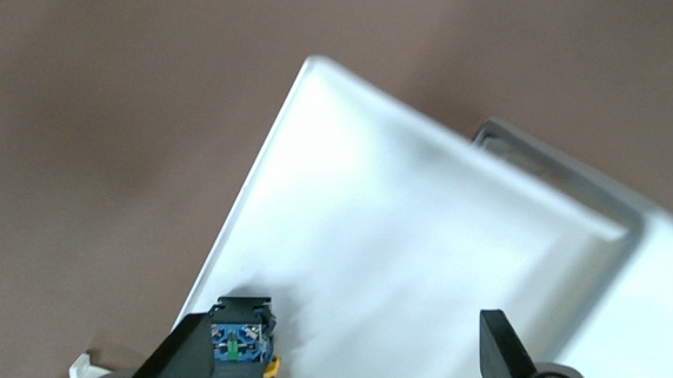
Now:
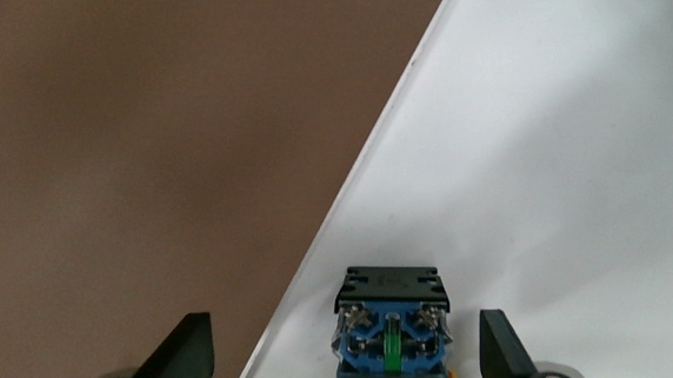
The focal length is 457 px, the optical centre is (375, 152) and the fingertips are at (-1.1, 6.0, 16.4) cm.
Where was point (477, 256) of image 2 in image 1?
[296, 291]
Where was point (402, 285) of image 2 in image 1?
[241, 313]
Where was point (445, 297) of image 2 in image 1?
[263, 319]
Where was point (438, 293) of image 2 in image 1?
[257, 319]
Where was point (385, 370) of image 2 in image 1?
[229, 359]
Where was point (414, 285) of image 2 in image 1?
[247, 313]
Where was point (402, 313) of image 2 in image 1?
[237, 330]
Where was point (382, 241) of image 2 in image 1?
[237, 282]
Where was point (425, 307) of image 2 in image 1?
[249, 327]
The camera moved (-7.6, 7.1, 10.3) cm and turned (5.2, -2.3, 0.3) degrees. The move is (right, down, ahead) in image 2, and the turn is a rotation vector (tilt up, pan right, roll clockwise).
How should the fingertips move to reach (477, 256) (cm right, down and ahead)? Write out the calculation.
In image 1: (296, 291)
Lens distortion: small
Corrected for the turn = (296, 291) rotated by (-5.2, 2.3, -0.3) degrees = (313, 337)
Shift in x = 313 - 477 = -164 px
Pixels from centre = 313 - 375 = -62 px
Depth = (focal length * move right - pixels from centre * move ahead) / shift = (457 * (-7.6) - (-62) * 10.3) / (-164) = (-3473.2 - (-638.6)) / (-164) = -2834.6 / (-164) = 17.3 cm
Right of the camera = (x - centre x) * depth / focal length = (477 - 375) * 17.3 / 457 = 3.9 cm
Down from the camera = (y - centre y) * depth / focal length = (256 - 152) * 17.3 / 457 = 3.9 cm
Offset = (right, down, depth) - fingertips = (3.9, 3.9, 17.3) - (-1.1, 6.0, 16.4) = (5.0, -2.1, 0.9) cm
Would the fingertips close on that exact spot? no
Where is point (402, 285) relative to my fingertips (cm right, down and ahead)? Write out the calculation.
In image 1: (241, 313)
Lens distortion: small
Corrected for the turn = (241, 313) rotated by (-5.2, 2.3, -0.3) degrees = (257, 360)
Shift in x = 257 - 402 = -145 px
Pixels from centre = 257 - 375 = -118 px
Depth = (focal length * move right - pixels from centre * move ahead) / shift = (457 * (-7.6) - (-118) * 10.3) / (-145) = (-3473.2 - (-1215.4)) / (-145) = -2257.8 / (-145) = 15.6 cm
Right of the camera = (x - centre x) * depth / focal length = (402 - 375) * 15.6 / 457 = 0.9 cm
Down from the camera = (y - centre y) * depth / focal length = (285 - 152) * 15.6 / 457 = 4.5 cm
Offset = (right, down, depth) - fingertips = (0.9, 4.5, 15.6) - (-1.1, 6.0, 16.4) = (2.0, -1.5, -0.8) cm
Would the fingertips close on that exact spot? maybe
